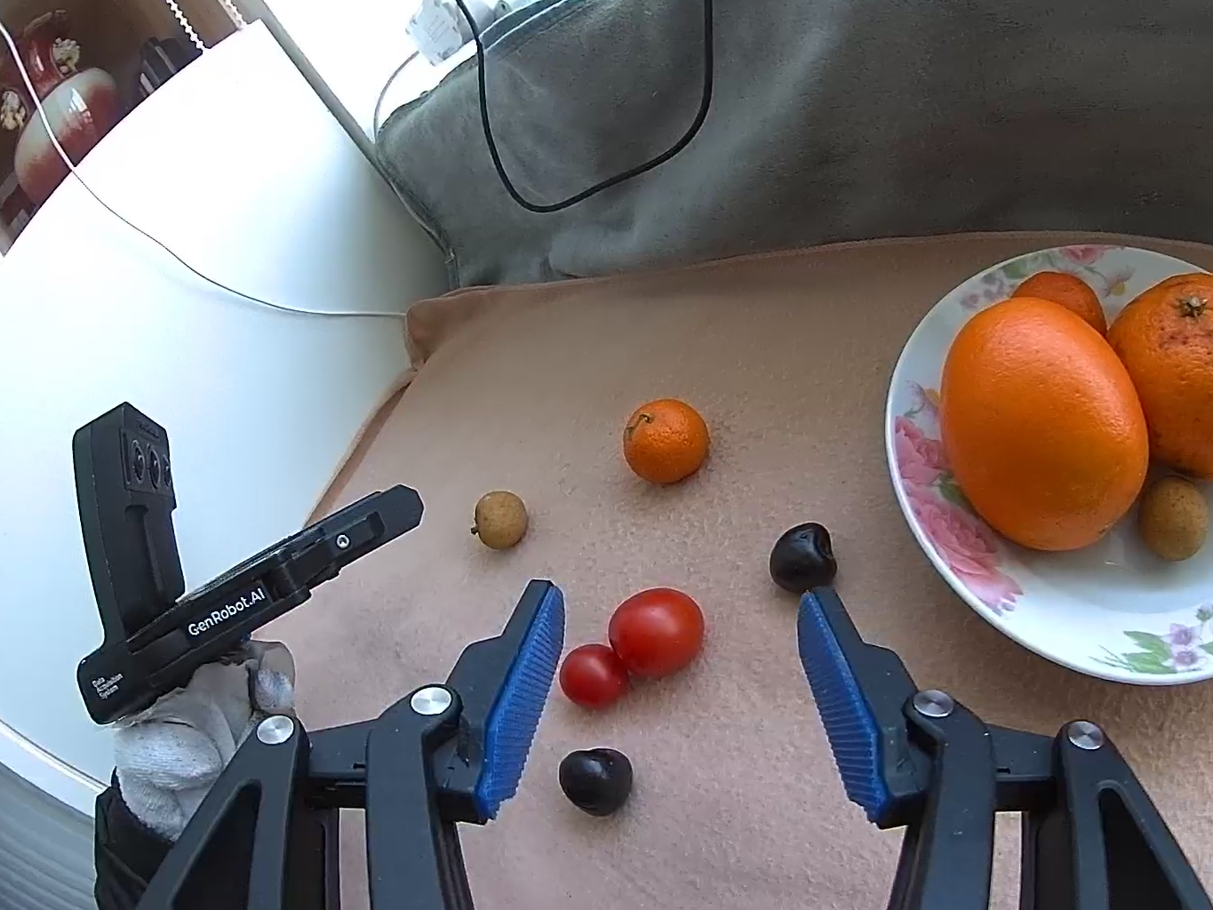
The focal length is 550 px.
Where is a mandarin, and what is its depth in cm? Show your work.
Location: (666, 441)
Opposite edges: (622, 442), (710, 442)
Size in the image = 710 - 622 = 88 px
True size: about 3.7 cm
Distance from the camera = focal length * true size / size in the image = 550 * 3.7 / 88 = 23.1 cm
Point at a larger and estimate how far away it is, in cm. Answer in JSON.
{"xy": [657, 632], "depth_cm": 17.5}
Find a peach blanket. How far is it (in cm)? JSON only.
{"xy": [762, 874], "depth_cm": 12.5}
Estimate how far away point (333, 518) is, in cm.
17.9
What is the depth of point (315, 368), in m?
0.39
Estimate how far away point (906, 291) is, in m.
0.24
